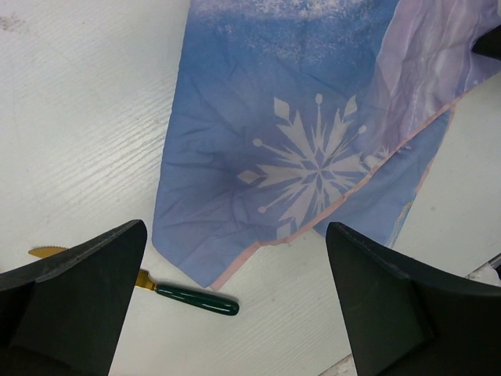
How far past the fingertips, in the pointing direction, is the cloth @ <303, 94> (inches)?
The approach depth from the fingertips to the cloth @ <303, 94> is about 6.4 inches.
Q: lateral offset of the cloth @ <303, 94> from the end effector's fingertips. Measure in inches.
The off-center distance of the cloth @ <303, 94> from the gripper centerline is 2.2 inches to the right.
